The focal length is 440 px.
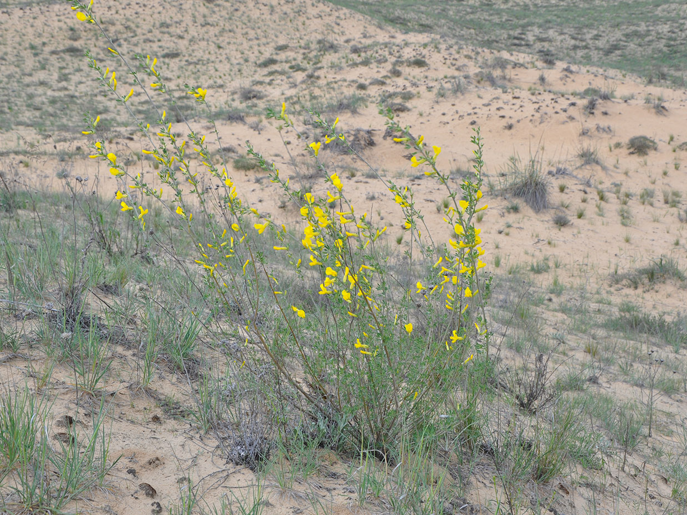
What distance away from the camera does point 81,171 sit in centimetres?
1072

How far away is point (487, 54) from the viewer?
66.8 feet

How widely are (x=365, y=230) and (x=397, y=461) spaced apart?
94 centimetres

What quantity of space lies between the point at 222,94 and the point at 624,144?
1613 centimetres

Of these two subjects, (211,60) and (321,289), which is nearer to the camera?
(321,289)

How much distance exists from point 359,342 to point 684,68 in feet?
109

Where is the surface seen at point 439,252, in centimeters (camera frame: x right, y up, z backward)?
(57, 3, -256)

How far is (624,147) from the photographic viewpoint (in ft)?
39.1

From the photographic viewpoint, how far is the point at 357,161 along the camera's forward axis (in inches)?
472

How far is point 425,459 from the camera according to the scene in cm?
163

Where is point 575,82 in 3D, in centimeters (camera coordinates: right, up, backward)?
(904, 684, -1691)

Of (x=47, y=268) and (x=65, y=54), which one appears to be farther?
(x=65, y=54)

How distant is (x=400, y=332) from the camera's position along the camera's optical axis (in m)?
1.96

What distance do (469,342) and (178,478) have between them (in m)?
1.26

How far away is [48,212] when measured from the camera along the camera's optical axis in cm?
556

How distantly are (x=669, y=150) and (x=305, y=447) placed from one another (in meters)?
13.9

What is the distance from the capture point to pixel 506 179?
1038 centimetres

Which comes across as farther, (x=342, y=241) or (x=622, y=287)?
(x=622, y=287)

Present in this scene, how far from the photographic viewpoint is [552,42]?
32.7m

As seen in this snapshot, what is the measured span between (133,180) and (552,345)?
4.08 metres

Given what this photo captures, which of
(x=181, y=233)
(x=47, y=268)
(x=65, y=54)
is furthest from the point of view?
(x=65, y=54)

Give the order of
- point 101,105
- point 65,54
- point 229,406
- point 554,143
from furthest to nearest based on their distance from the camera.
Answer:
point 65,54 > point 101,105 > point 554,143 > point 229,406

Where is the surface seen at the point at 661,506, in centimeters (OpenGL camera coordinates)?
(152, -119, -207)
